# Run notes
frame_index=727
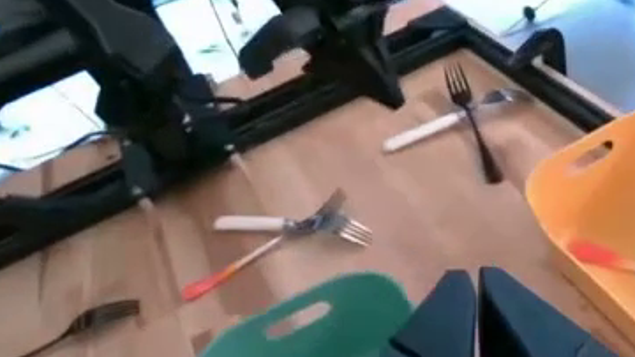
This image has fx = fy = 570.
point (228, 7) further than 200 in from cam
no

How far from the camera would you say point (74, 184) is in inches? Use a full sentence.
Point (74, 184) has a depth from the camera of 28.5 in.

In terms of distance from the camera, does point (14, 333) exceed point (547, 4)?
no

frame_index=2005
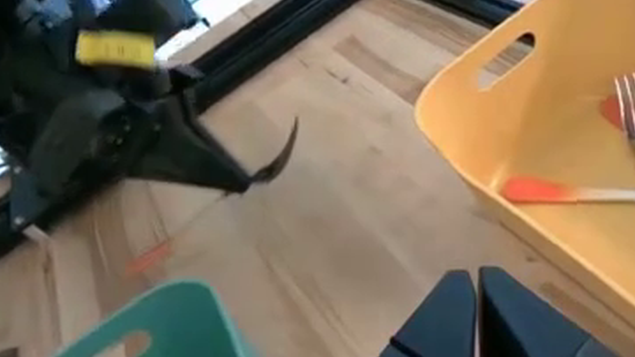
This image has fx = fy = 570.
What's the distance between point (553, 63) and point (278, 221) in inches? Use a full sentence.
From point (553, 63) to point (278, 221) it is 8.7 in.

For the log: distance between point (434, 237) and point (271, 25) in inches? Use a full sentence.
Point (434, 237) and point (271, 25) sit about 15.3 in from each other.

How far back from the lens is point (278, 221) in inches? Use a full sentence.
The distance between the camera and point (278, 221) comes out to 16.8 in.

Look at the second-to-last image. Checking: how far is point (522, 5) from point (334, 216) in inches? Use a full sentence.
Measured point to point, point (522, 5) and point (334, 216) are 90.2 in apart.

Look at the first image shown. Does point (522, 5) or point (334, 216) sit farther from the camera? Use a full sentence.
Of point (522, 5) and point (334, 216), the more remote from the camera is point (522, 5).

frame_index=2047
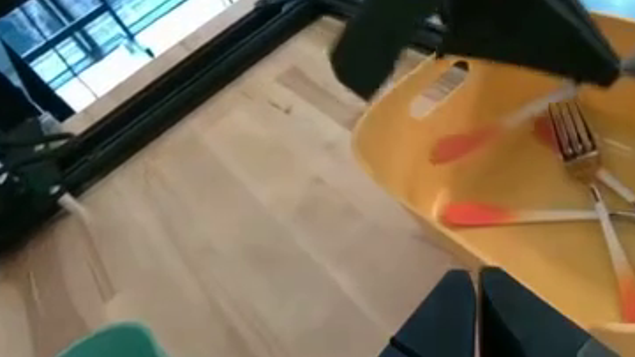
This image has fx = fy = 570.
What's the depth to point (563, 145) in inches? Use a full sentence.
The range from the camera to point (563, 145) is 13.0 in.

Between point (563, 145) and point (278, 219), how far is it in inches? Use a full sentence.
The straight-line distance between point (278, 219) and point (563, 145) is 8.1 in.

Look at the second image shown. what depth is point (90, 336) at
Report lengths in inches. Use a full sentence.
Point (90, 336) appears at a camera distance of 11.9 in.

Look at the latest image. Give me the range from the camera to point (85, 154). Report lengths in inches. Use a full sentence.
The z-distance from the camera to point (85, 154) is 24.4 in.

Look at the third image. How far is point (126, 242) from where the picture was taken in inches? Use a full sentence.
The depth at point (126, 242) is 19.6 in.

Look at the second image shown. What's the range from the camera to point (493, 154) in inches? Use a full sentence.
The picture puts point (493, 154) at a depth of 13.3 in.

